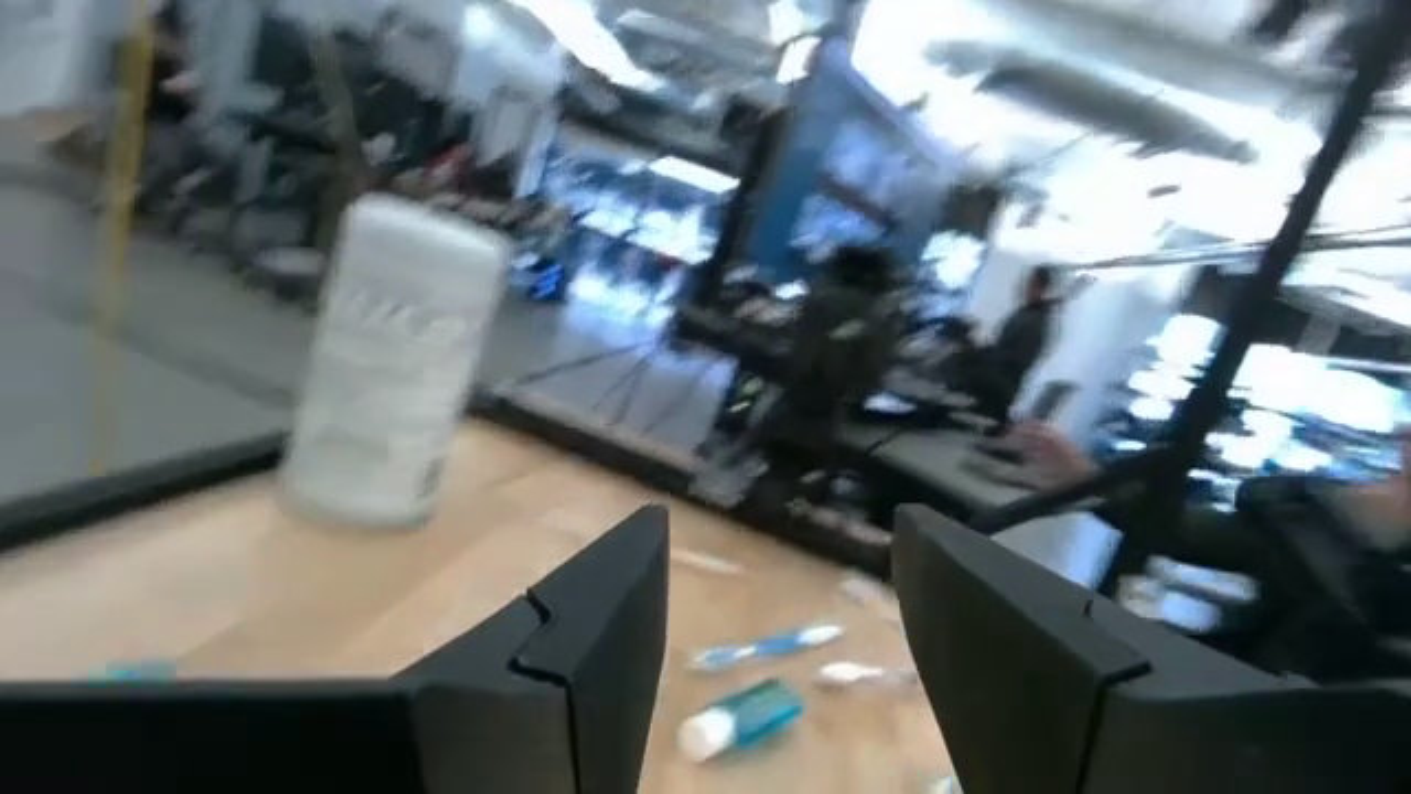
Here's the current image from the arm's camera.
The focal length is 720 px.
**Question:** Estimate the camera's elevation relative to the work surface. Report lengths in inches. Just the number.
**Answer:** 10

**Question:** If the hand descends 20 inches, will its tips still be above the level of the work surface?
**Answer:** no

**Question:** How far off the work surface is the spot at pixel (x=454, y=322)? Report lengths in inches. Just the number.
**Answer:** 6

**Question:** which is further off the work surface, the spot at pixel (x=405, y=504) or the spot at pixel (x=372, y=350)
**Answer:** spot at pixel (x=372, y=350)

